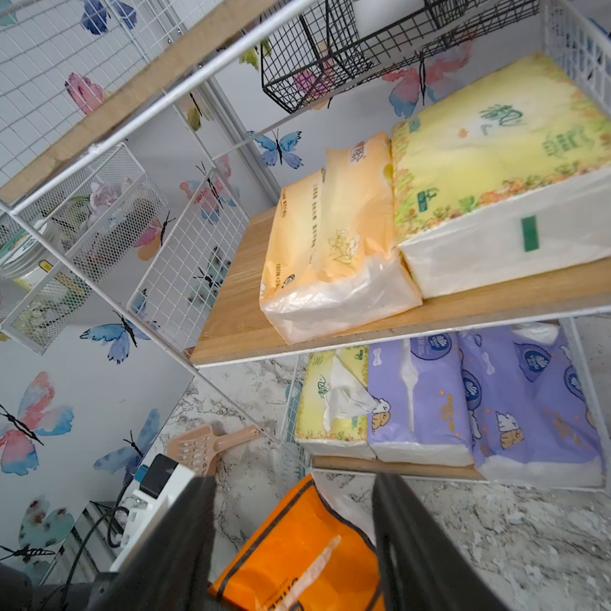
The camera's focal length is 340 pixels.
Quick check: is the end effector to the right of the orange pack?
No
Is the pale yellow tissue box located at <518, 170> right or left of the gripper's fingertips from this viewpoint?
Right
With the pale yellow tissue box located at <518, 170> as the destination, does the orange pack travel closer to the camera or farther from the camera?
Closer
